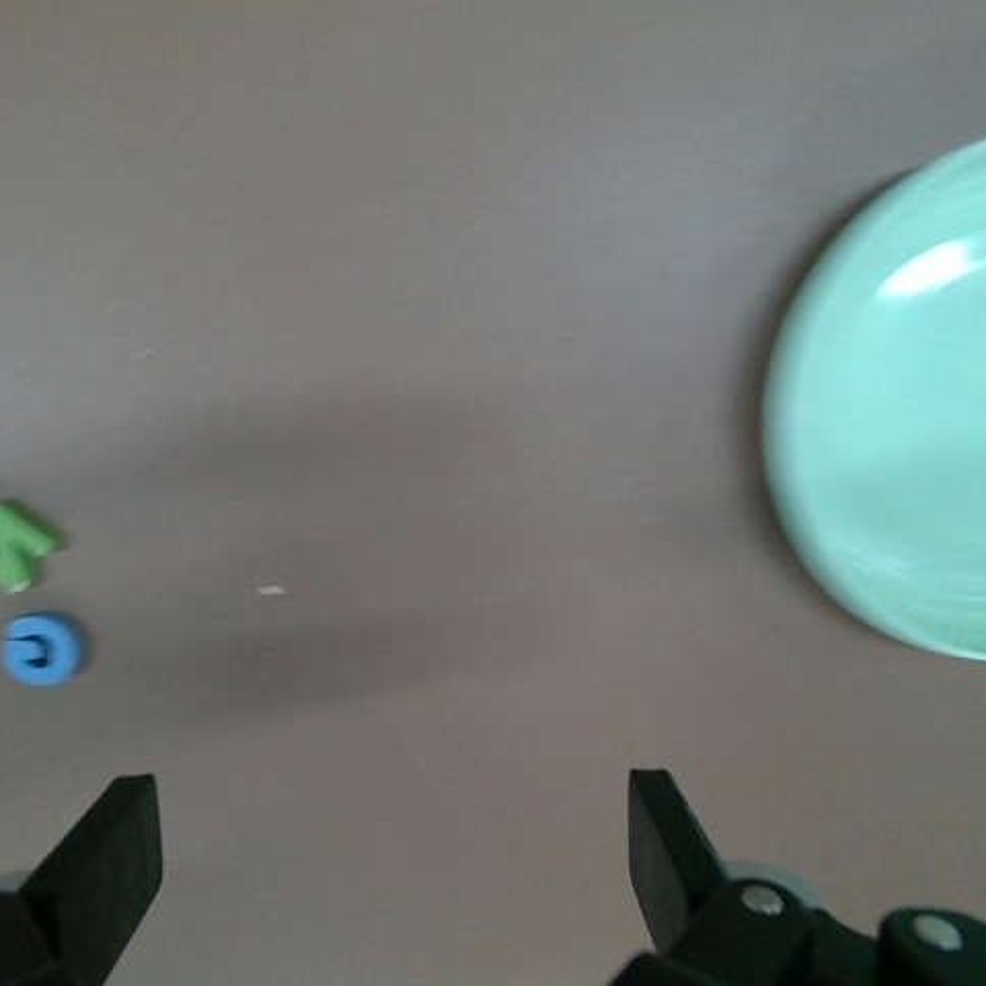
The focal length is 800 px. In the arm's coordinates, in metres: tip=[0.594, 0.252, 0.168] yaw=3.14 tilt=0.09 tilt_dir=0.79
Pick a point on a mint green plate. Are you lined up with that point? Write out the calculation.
Mint green plate: at (931, 389)
Where the gripper would land: (442, 563)
Gap right in the image ≈ 0.194 m
Gap up in the image ≈ 0.071 m
Image right, in the arm's axes = (cos(yaw), sin(yaw)) = (cos(3.14), sin(3.14)) = (-1.000, 0.002)
Image up, in the arm's axes = (-sin(yaw), cos(yaw)) = (-0.002, -1.000)
Move = gap right · image right + gap up · image up = 0.194 · (-1.000, 0.002) + 0.071 · (-0.002, -1.000) = (-0.194, -0.071) m
Goal = tip + move = (0.594, 0.252) + (-0.194, -0.071) = (0.400, 0.181) m
Distance to move = √((-0.194)² + (-0.071)²) = 0.207 m
Lined up (within 0.02 m)? 0.207 ≥ 0.02, so no
